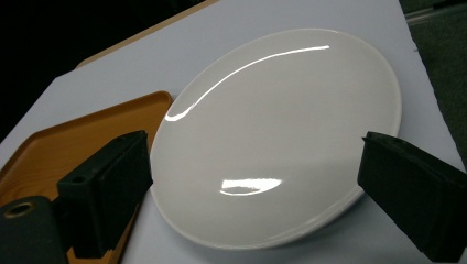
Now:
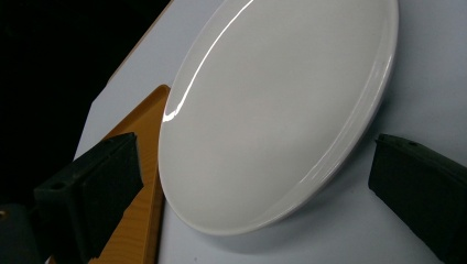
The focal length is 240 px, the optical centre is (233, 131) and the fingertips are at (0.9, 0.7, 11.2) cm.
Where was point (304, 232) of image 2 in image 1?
[293, 260]
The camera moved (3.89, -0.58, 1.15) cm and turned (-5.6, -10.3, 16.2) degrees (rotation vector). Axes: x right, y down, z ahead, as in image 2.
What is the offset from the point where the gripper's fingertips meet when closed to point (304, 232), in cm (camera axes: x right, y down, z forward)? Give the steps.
Same point in image 1: (293, 260)
Lens distortion: small
With the camera's turn undone = (293, 260) rotated by (5.6, 10.3, -16.2) degrees = (370, 212)
Disparity in x = 370 - 304 = 66 px
Pixels from centre = 370 - 233 = 137 px
Depth = (focal length * move right - pixels from centre * move ahead) / disparity = (240 * 3.89 - 137 * 1.15) / 66 = (933.6 - 157.55) / 66 = 776.05 / 66 = 11.8 cm
Right of the camera = (x - centre x) * depth / focal length = (304 - 233) * 11.8 / 240 = 3.5 cm
Down from the camera = (y - centre y) * depth / focal length = (232 - 131) * 11.8 / 240 = 5.0 cm
Offset = (right, down, depth) - fingertips = (3.5, 5.0, 11.8) - (0.9, 0.7, 11.2) = (2.6, 4.3, 0.6) cm
Would the fingertips close on that exact spot? no
